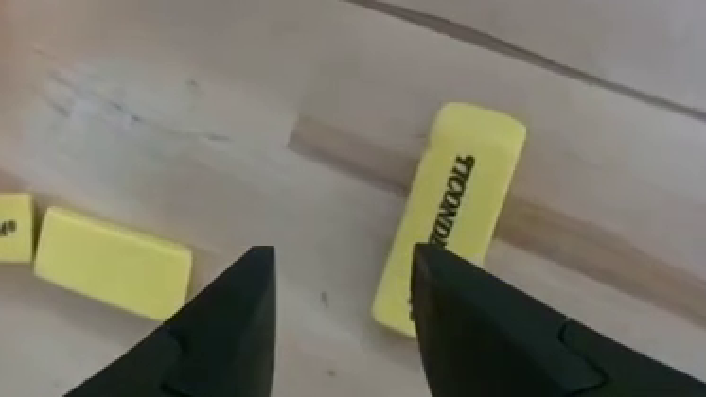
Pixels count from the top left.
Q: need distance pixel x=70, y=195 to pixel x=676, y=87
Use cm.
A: The vector from pixel x=70, y=195 to pixel x=676, y=87 has a length of 17 centimeters.
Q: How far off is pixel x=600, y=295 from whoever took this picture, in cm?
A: Pixel x=600, y=295 sits 15 centimeters from the camera.
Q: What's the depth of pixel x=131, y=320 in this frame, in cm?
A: Relative to the camera, pixel x=131, y=320 sits at a depth of 19 centimeters.
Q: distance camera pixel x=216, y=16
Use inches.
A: Along the camera's viewing axis, pixel x=216, y=16 is 7 inches out.
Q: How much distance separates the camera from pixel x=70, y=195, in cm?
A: The estimated depth of pixel x=70, y=195 from the camera is 19 centimeters.
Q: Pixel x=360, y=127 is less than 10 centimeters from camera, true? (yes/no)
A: No.
